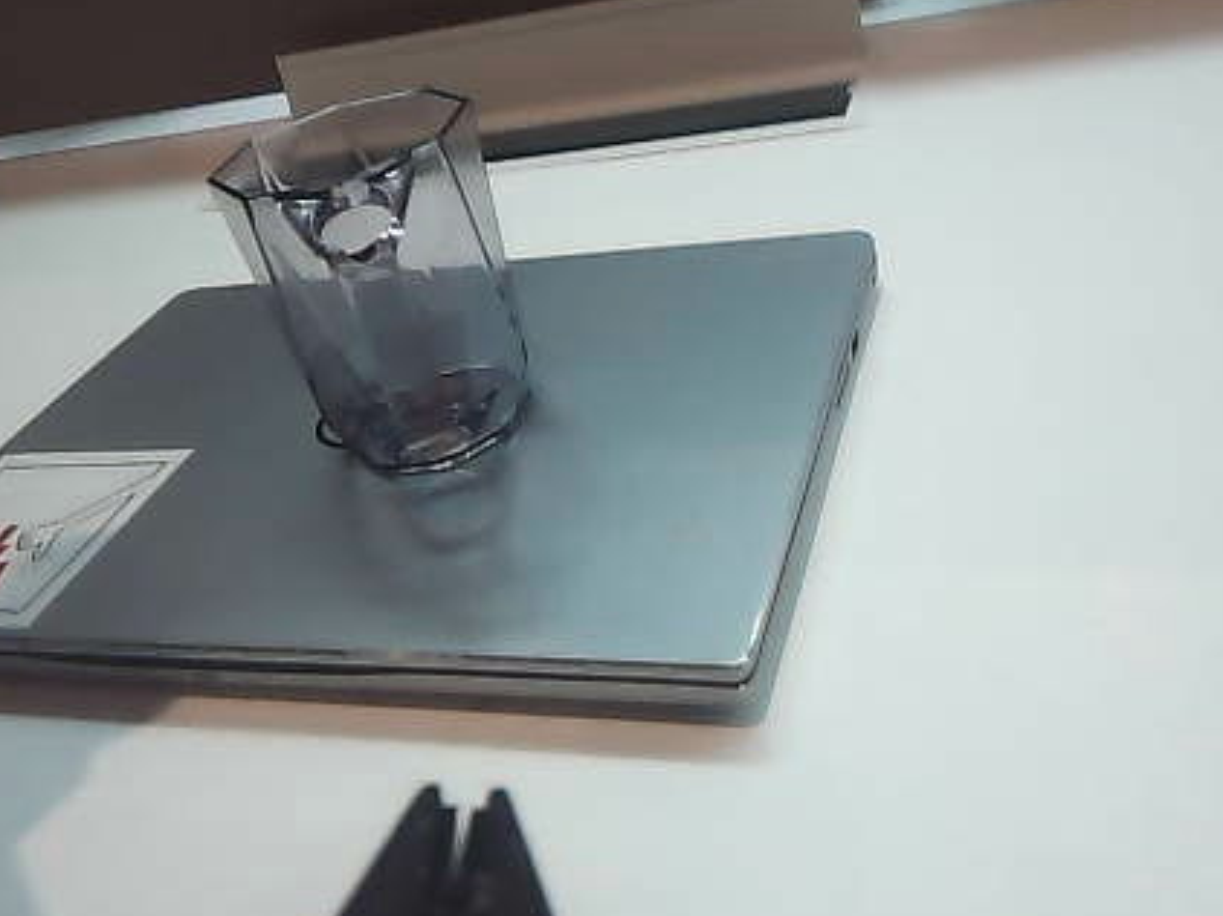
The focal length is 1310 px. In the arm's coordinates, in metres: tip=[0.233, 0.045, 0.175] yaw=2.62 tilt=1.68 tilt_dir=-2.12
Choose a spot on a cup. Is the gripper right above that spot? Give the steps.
Cup: at (378, 288)
Where the gripper would land: below the image
Gap right in the image ≈ -0.076 m
Gap up in the image ≈ 0.278 m
Image right, in the arm's axes = (cos(yaw), sin(yaw)) = (cos(2.62), sin(2.62)) = (-0.867, 0.498)
Image up, in the arm's axes = (-sin(yaw), cos(yaw)) = (-0.498, -0.867)
Move = gap right × image right + gap up × image up = -0.076 × (-0.867, 0.498) + 0.278 × (-0.498, -0.867) = (-0.073, -0.279) m
Goal = tip + move = (0.233, 0.045) + (-0.073, -0.279) = (0.160, -0.234) m
Distance to move = √((-0.073)² + (-0.279)²) = 0.288 m
Lined up (within 0.02 m)? 0.288 ≥ 0.02, so no
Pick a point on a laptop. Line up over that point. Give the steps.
Laptop: at (636, 482)
Where the gripper would land: below the image
Gap right in the image ≈ -0.014 m
Gap up in the image ≈ 0.259 m
Image right, in the arm's axes = (cos(yaw), sin(yaw)) = (cos(2.62), sin(2.62)) = (-0.867, 0.498)
Image up, in the arm's axes = (-sin(yaw), cos(yaw)) = (-0.498, -0.867)
Move = gap right × image right + gap up × image up = -0.014 × (-0.867, 0.498) + 0.259 × (-0.498, -0.867) = (-0.117, -0.232) m
Goal = tip + move = (0.233, 0.045) + (-0.117, -0.232) = (0.116, -0.187) m
Distance to move = √((-0.117)² + (-0.232)²) = 0.260 m
Lined up before the move (within 0.02 m)? 0.260 ≥ 0.02, so no
